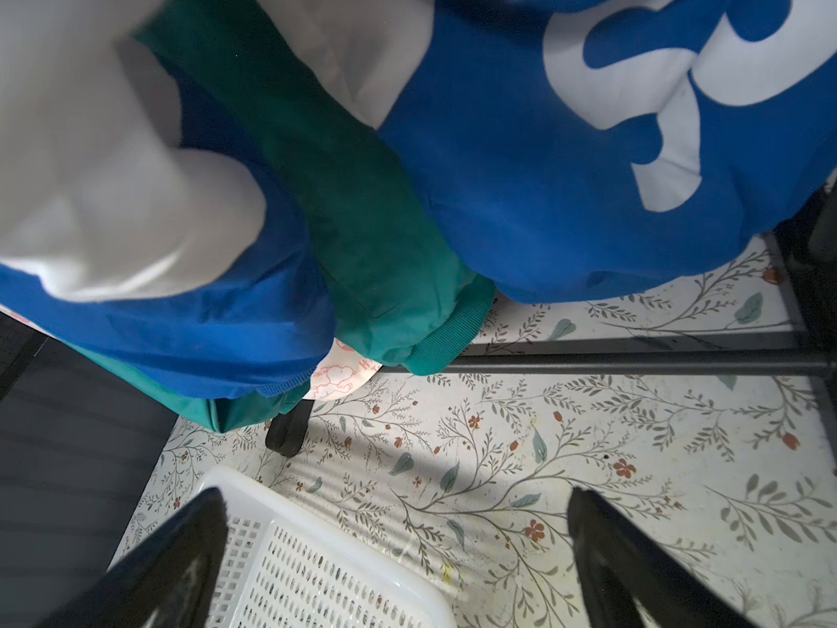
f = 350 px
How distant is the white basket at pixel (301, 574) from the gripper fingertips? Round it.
about 40cm
